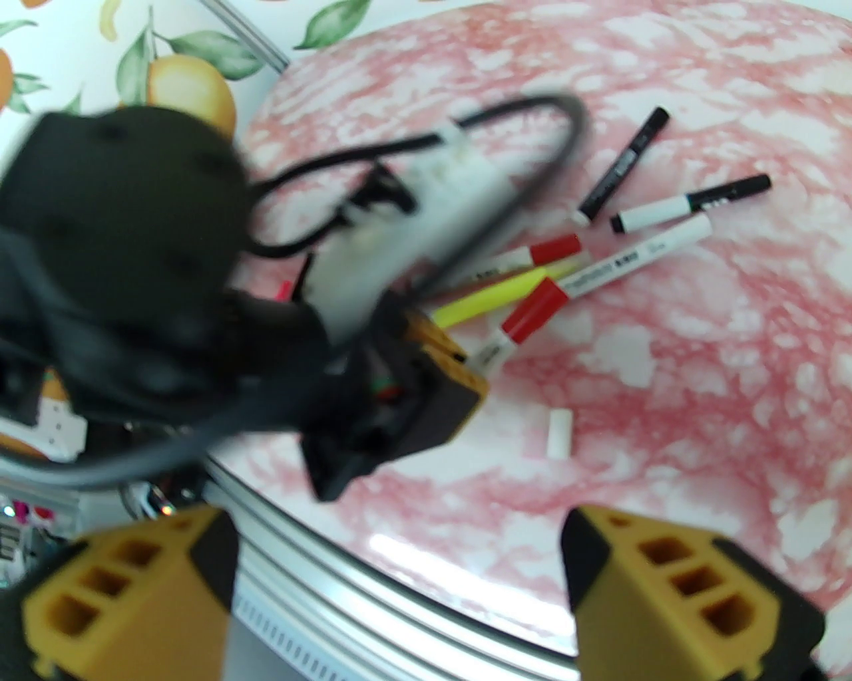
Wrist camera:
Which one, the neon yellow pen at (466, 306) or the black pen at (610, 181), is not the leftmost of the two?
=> the black pen
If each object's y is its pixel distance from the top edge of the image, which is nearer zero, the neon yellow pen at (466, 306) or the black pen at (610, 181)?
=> the black pen
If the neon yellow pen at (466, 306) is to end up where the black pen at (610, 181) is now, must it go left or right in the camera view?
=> right
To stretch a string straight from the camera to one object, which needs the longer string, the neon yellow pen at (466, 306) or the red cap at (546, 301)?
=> the neon yellow pen
